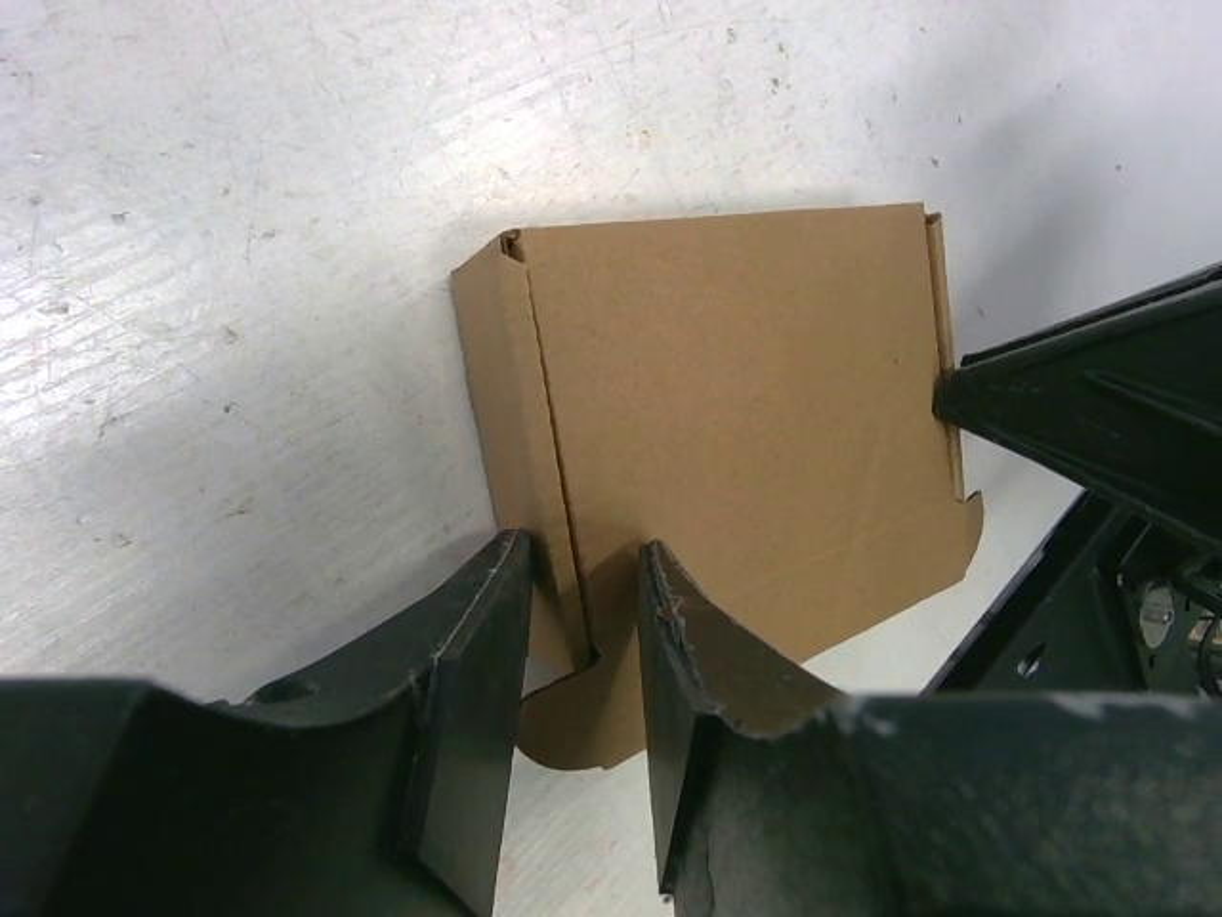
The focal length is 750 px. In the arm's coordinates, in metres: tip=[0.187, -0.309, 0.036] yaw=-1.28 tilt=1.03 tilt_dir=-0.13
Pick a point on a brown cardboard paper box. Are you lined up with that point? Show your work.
Brown cardboard paper box: at (711, 383)
Spot straight below the gripper: (582, 553)
Gap right in the image: about 0.026 m
Gap up in the image: about 0.036 m
Image right, in the arm's axes = (cos(yaw), sin(yaw)) = (cos(-1.28), sin(-1.28)) = (0.287, -0.958)
Image up, in the arm's axes = (-sin(yaw), cos(yaw)) = (0.958, 0.287)
Move = gap right * image right + gap up * image up = 0.026 * (0.287, -0.958) + 0.036 * (0.958, 0.287) = (0.042, -0.015) m
New position = tip + move = (0.187, -0.309) + (0.042, -0.015) = (0.229, -0.324) m
Distance to move = sqrt(0.042^2 + (-0.015)^2) = 0.045 m
Lined up (within 0.02 m)? 0.045 >= 0.02, so no
